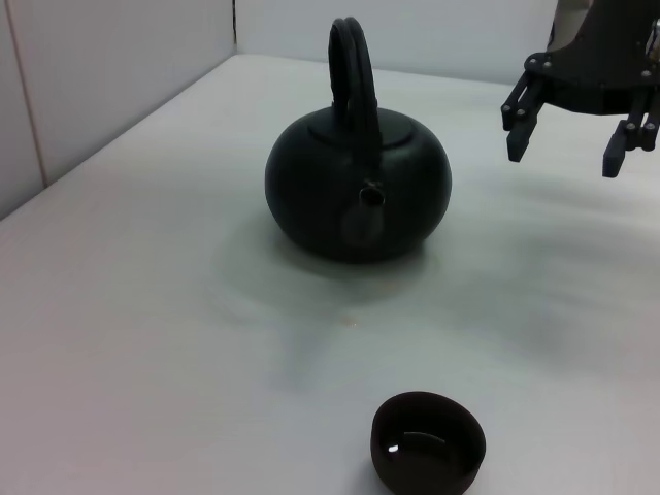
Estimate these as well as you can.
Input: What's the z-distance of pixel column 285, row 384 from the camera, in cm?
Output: 35.2 centimeters
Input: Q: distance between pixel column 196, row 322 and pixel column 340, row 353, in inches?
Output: 3.7 inches
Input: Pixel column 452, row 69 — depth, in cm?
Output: 80.1 centimeters
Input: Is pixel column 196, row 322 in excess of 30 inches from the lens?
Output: No
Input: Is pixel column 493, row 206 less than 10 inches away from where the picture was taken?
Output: No
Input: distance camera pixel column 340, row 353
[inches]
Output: 14.7 inches
